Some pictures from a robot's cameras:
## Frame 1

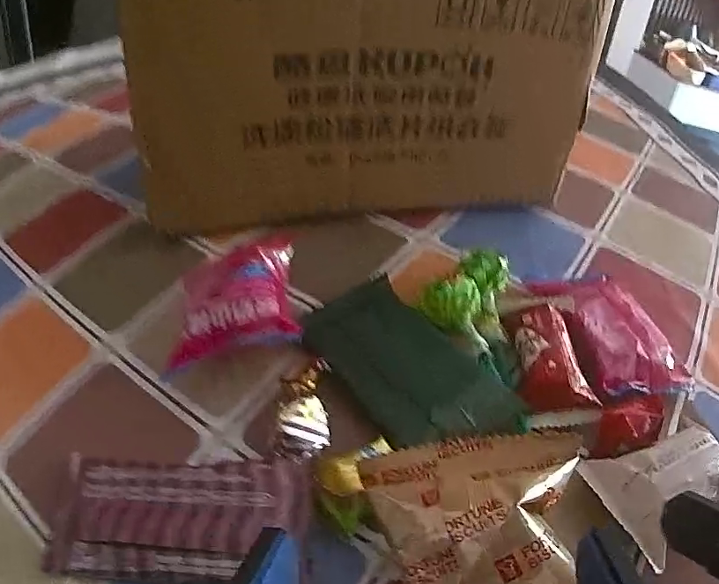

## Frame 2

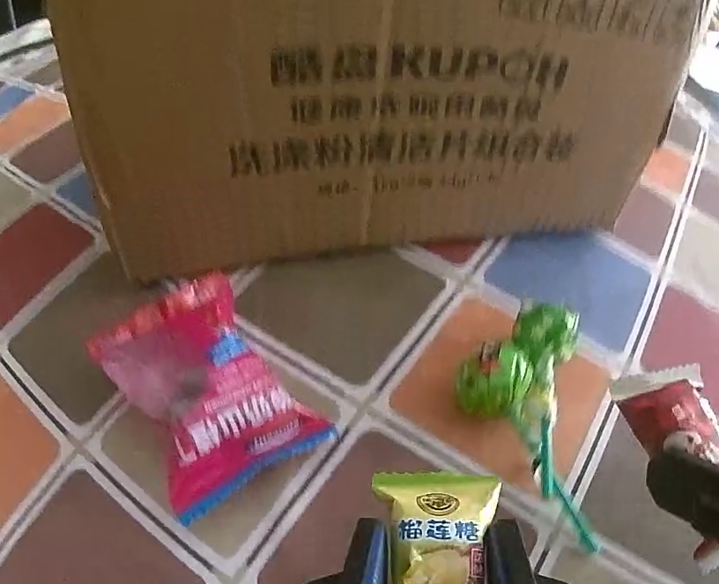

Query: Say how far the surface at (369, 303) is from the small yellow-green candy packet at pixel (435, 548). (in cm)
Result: roughly 11.9 centimetres
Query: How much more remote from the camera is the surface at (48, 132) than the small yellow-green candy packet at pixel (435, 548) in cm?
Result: Approximately 21.3 centimetres.
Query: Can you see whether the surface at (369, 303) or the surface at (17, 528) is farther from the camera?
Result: The more distant is the surface at (369, 303).
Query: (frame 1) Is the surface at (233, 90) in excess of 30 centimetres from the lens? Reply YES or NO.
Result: NO
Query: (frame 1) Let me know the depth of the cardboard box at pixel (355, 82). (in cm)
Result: The depth is 23.6 centimetres.
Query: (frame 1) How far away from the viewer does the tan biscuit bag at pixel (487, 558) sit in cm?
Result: Around 12.4 centimetres.
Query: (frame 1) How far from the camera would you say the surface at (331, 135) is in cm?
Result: Depth: 25.3 centimetres.
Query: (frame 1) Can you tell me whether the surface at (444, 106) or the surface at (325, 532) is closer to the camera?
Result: The closer one is the surface at (325, 532).
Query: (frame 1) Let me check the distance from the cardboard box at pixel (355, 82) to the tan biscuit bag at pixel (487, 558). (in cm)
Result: Roughly 20.2 centimetres.
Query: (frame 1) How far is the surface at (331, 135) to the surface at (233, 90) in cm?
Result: Roughly 5.2 centimetres in a straight line.
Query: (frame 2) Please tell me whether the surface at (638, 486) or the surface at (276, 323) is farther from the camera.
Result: The surface at (276, 323), it's more distant.
